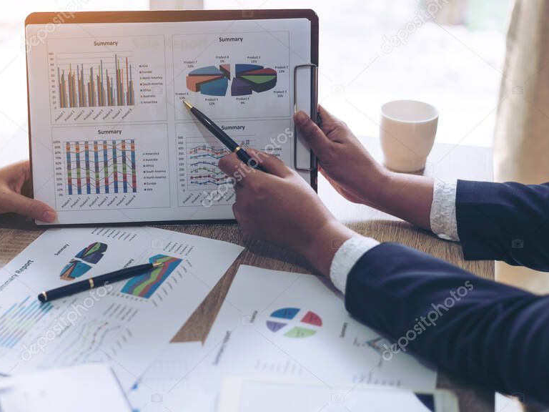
- the depth at the black pen seen at column 96, row 281? Give it in centimeters. Leave out the unit.
= 94.7
- Any idea how wide the white report page seen at column 146, row 117 is? Give it in centimeters. Leave out the unit.
= 21.6
- depth of the metal clip on clipboard seen at column 312, row 111
Give it in centimeters. Leave out the unit.
= 105.6
- How wide does the hand have to open to take the white coffee cup seen at column 407, row 134? Give it in centimeters. Leave out the unit.
= 6.5
